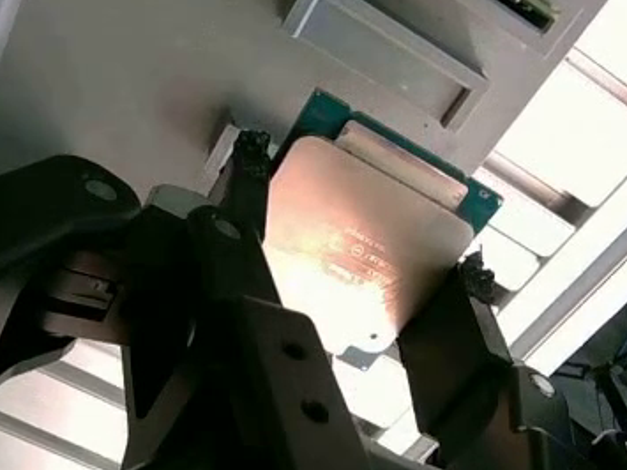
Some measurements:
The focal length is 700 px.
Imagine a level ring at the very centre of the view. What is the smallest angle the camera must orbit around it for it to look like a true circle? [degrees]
approximately 30 deg
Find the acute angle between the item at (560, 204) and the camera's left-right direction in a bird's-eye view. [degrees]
approximately 31 deg
